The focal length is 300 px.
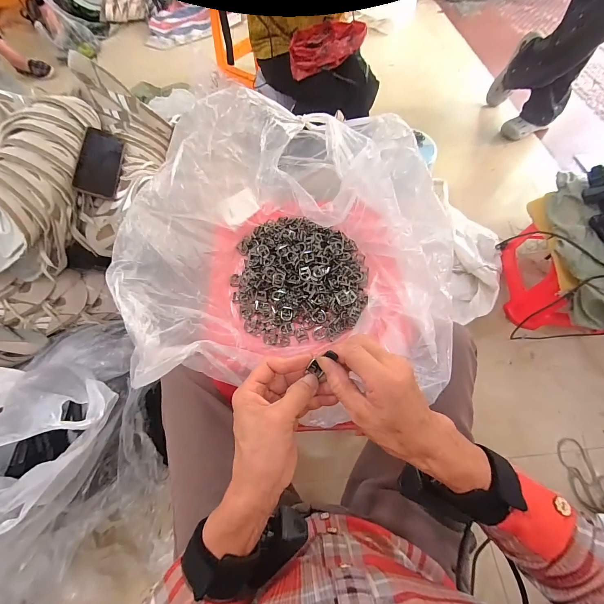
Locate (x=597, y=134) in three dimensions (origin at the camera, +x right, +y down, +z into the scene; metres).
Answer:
(1.316, -0.747, 1.337)

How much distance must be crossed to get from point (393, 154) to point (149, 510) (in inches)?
32.08

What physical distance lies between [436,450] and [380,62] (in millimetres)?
2171

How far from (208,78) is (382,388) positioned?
146.9cm

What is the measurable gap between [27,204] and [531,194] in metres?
1.51

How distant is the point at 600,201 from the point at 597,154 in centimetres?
89.2

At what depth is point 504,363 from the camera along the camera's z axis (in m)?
0.88

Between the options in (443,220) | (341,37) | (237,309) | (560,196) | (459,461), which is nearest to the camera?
(459,461)

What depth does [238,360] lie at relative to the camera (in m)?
0.36

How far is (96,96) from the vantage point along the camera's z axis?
71.1 centimetres

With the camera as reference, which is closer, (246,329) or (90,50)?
(246,329)

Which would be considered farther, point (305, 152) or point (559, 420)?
point (559, 420)

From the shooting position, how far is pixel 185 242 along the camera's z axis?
0.41m

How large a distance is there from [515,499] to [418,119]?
75.03 inches

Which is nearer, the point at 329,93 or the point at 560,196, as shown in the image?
the point at 560,196

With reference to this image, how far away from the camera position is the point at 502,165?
1.25m

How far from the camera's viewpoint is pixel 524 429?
815mm

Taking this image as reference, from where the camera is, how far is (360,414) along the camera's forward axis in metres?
0.24

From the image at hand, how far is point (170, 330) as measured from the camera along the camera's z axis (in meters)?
0.34

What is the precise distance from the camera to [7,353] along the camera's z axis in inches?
28.27

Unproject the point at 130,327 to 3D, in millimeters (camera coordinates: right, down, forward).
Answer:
(-180, 26, 314)

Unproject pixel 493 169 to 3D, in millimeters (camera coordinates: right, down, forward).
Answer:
(811, -564, 1273)

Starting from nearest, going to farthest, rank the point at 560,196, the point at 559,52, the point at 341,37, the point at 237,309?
the point at 237,309 → the point at 560,196 → the point at 341,37 → the point at 559,52
